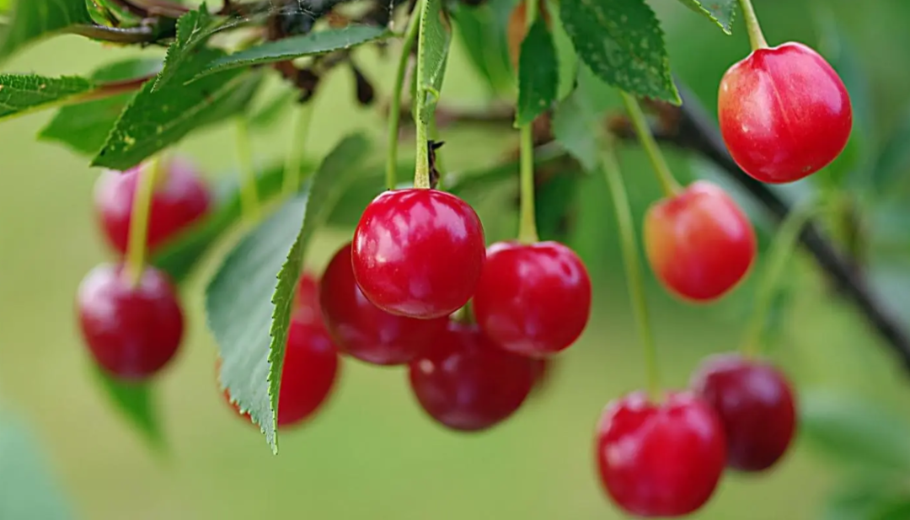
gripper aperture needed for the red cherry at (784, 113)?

Approx. 1.7 cm.

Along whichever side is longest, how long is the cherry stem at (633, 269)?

Approx. 4.5 cm.

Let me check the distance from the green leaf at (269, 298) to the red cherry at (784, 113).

Approx. 8.1 cm.

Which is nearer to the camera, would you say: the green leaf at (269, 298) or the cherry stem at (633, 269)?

The green leaf.

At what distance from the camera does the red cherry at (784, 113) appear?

Approx. 18.5 cm.

